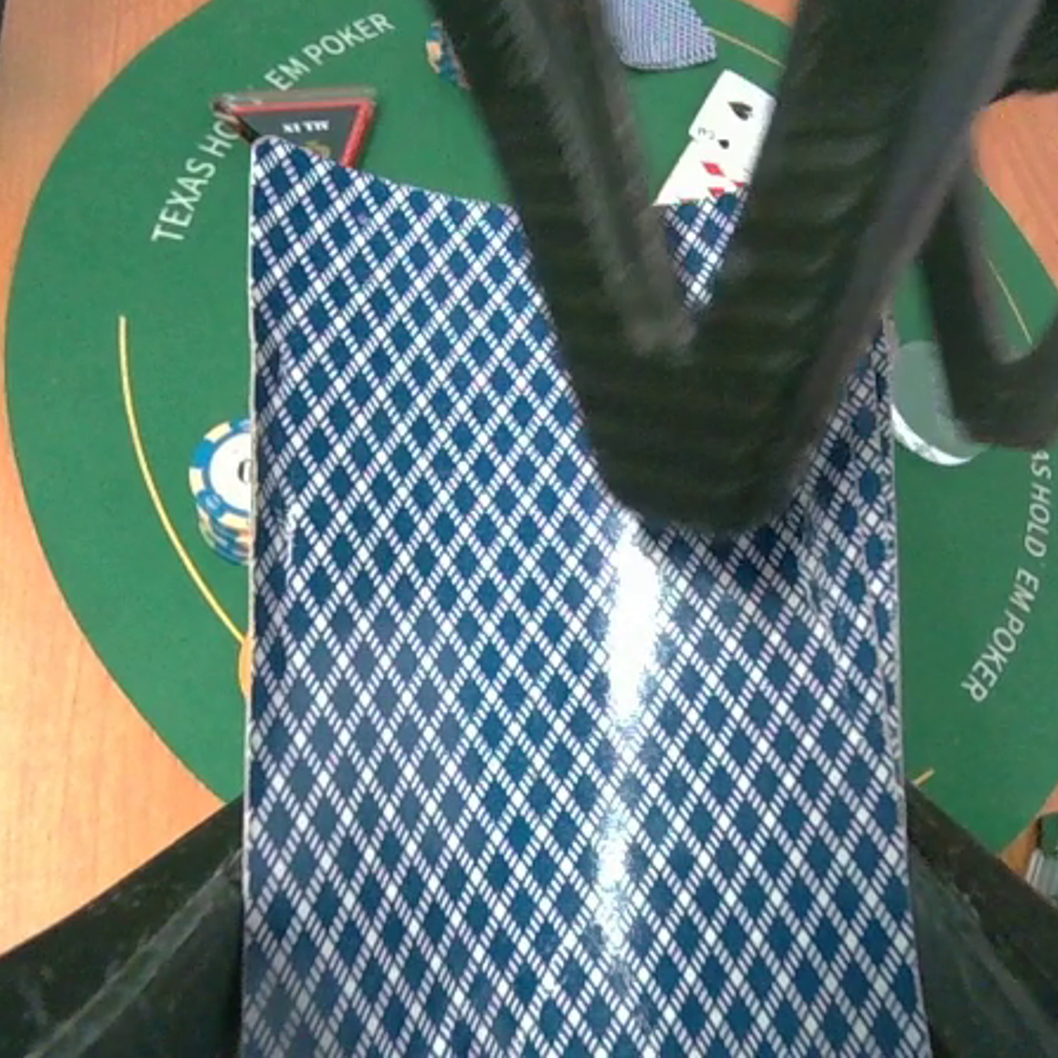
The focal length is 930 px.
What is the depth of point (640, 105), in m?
0.46
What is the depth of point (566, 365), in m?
0.08
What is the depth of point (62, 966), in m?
0.06
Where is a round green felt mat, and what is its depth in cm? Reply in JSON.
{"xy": [119, 396], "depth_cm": 31.6}
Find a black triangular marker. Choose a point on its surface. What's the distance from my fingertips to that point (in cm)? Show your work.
Where the fingertips would meet: pixel (605, 801), depth ≈ 9.6 cm
Black triangular marker: pixel (297, 117), depth ≈ 38.4 cm
Ahead = object depth - fingertip depth = 38.4 - 9.6 = 28.8 cm
Right of the fingertips ≈ -12.4 cm
Down from the fingertips ≈ -18.6 cm
Distance = √(ahead² + right² + down²) = √(28.8² + (-12.4)² + (-18.6)²) = 36.5 cm
